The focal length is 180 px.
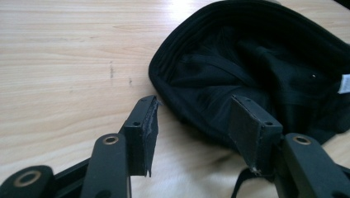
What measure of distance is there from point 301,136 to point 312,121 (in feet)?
0.438

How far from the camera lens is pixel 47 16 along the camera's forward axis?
0.856 ft

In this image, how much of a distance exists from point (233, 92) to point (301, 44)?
9.1 centimetres

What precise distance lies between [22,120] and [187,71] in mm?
170

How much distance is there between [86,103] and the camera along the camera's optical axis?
0.596 ft

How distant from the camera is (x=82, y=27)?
25.8cm

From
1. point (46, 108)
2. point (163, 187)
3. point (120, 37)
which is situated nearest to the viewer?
point (163, 187)

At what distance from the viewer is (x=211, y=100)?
0.632 feet

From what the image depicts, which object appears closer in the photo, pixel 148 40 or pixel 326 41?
pixel 326 41

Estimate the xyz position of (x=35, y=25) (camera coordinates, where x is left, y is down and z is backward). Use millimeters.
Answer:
(190, -101, -244)

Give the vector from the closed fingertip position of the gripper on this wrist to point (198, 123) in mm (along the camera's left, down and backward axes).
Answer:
(-11, 15, -46)

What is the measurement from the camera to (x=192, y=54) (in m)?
0.225

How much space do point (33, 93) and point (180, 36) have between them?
6.51 inches

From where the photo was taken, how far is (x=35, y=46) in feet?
0.719

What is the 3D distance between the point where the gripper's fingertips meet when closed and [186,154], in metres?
0.069

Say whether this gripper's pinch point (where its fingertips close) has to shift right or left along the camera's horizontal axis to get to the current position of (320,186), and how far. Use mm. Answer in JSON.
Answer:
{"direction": "right", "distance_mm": 28}

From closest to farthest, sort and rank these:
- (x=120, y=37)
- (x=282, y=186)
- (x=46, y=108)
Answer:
(x=282, y=186), (x=46, y=108), (x=120, y=37)

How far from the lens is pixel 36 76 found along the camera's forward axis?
192 millimetres

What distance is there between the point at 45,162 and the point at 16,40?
17.2 centimetres

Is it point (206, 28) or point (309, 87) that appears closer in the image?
point (309, 87)

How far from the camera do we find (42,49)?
21.8 cm

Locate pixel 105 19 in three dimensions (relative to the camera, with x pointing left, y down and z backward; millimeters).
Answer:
(107, -125, -279)

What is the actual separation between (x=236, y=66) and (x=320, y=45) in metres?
0.085

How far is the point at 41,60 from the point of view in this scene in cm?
20.7

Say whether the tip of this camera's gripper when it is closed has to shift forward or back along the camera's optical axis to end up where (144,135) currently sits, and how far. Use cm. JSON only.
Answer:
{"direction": "back", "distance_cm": 3.7}

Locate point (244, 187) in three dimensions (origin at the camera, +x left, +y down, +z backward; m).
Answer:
(-0.061, 0.077, -0.156)

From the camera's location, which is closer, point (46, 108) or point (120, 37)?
point (46, 108)
